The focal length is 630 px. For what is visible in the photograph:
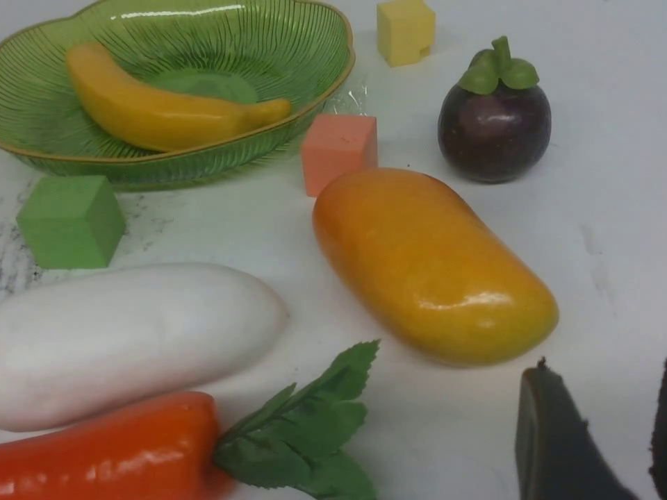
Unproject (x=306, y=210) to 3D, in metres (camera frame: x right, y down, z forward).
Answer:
(-0.015, -0.022, 0.350)

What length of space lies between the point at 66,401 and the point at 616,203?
11.01 inches

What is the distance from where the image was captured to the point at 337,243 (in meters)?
0.27

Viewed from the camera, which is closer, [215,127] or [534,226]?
[534,226]

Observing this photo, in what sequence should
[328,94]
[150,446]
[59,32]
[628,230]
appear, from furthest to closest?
[59,32]
[328,94]
[628,230]
[150,446]

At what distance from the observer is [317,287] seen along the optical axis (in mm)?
305

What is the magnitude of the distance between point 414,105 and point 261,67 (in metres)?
0.12

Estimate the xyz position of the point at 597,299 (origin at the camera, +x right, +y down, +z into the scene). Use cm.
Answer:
(12.1, 2.3, 28.4)

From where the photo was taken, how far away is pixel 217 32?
1.603 feet

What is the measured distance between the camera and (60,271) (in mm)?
330

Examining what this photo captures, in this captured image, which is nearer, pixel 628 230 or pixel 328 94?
pixel 628 230

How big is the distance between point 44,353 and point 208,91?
0.896 feet

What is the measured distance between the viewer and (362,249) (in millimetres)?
254

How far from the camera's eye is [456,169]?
1.158 ft

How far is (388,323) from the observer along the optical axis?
24.8 centimetres

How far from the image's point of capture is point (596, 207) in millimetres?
333

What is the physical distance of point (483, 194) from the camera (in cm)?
34.9

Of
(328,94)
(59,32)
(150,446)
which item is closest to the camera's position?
(150,446)

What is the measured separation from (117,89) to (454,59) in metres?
0.24

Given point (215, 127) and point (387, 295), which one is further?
point (215, 127)

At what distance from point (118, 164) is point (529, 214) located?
0.22 metres

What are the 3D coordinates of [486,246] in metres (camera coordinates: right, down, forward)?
(0.060, -0.002, 0.243)

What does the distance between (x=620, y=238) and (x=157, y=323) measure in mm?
226
